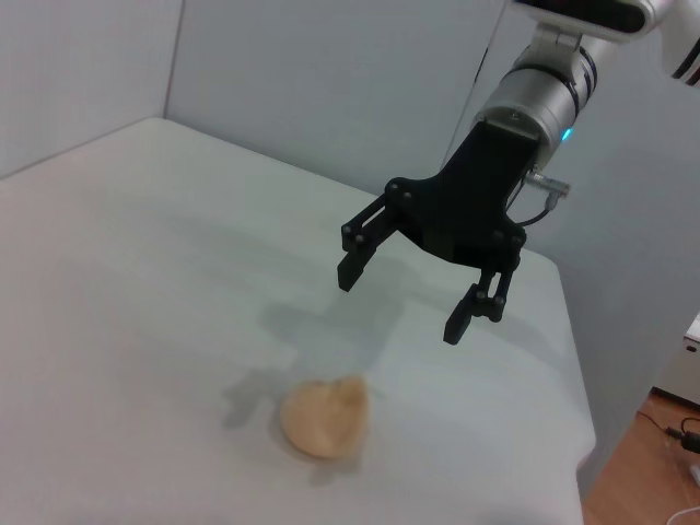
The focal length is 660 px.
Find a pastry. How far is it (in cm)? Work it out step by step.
Position in the image: (323, 416)
Opposite edges: (280, 422), (368, 416)
Size in pixels = sqrt((368 - 280)**2 + (422 - 416)**2) = 88 px
Actual size ~ 6.7 cm
Distance = focal length * actual size / size in pixels = 660 * 6.7 / 88 = 50.2 cm
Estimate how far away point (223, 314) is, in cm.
57.7
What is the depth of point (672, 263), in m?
0.86
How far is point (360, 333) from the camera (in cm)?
59.5
